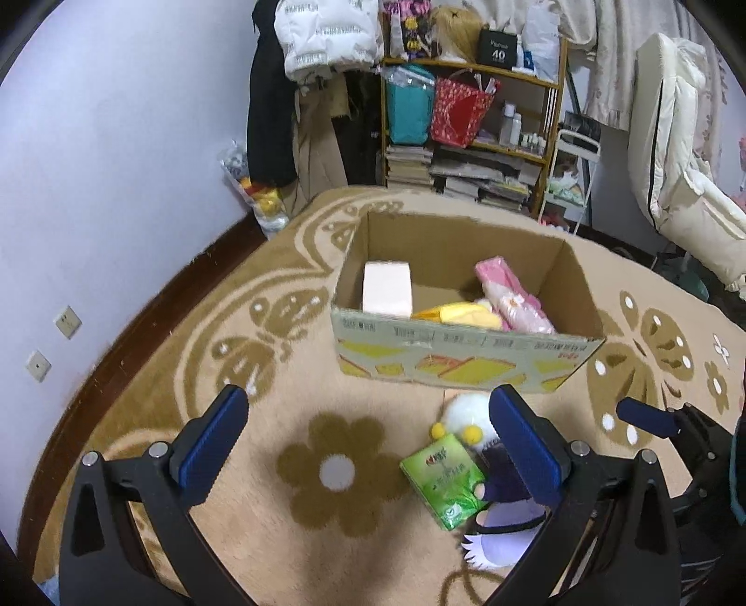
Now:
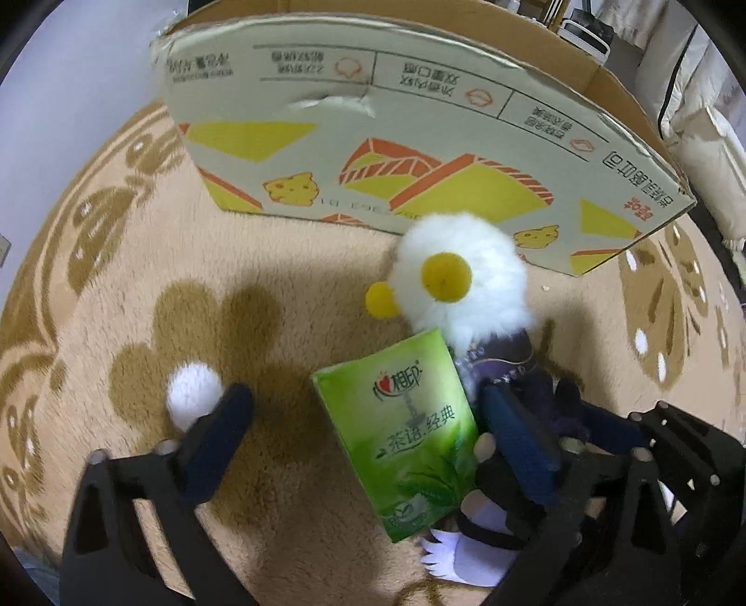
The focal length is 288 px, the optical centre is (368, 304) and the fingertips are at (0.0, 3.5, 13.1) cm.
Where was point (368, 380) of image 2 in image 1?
[424, 459]
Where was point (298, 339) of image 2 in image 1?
[393, 442]
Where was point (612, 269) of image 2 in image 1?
[579, 380]
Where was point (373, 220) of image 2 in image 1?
[429, 381]
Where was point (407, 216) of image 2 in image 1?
[446, 380]
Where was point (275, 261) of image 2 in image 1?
[379, 403]
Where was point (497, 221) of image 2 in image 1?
[491, 377]
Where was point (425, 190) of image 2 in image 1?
[454, 370]
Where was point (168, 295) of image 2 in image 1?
[317, 419]
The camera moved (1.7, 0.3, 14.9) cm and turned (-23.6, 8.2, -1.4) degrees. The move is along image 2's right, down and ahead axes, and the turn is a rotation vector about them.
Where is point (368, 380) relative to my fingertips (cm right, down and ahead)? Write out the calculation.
Same point in image 1: (424, 459)
Lens distortion: too large to triangulate
Depth by eye ~ 9.8 cm
Right of the camera = (x - centre x) * depth / focal length = (368 - 368) * 9.8 / 288 = 0.0 cm
Down from the camera = (y - centre y) * depth / focal length = (380 - 304) * 9.8 / 288 = 2.6 cm
Offset = (right, down, depth) - fingertips = (0.0, 2.6, 9.8) - (0.0, 3.5, 13.1) = (0.0, -0.9, -3.3) cm
If I closed now, would that point be between the fingertips? maybe
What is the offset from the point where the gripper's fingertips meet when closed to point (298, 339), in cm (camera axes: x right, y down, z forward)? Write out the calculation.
Same point in image 1: (393, 442)
Lens distortion: too large to triangulate
Depth by eye ~ 13.0 cm
Right of the camera = (x - centre x) * depth / focal length = (298 - 368) * 13.0 / 288 = -3.2 cm
Down from the camera = (y - centre y) * depth / focal length = (339 - 304) * 13.0 / 288 = 1.6 cm
Offset = (right, down, depth) - fingertips = (-3.2, 1.6, 13.0) - (0.0, 3.5, 13.1) = (-3.2, -1.9, -0.1) cm
If I closed now, would that point be between the fingertips? maybe
